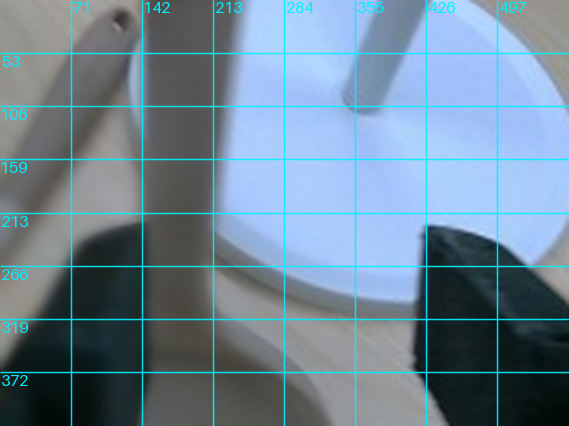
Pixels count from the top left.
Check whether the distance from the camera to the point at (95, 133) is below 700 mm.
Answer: Yes
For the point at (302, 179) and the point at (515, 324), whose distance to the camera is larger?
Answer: The point at (302, 179)
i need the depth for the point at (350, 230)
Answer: ~285 mm
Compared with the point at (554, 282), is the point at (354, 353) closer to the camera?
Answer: Yes
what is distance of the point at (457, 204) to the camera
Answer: ~305 mm
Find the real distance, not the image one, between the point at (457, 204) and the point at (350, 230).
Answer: ~52 mm
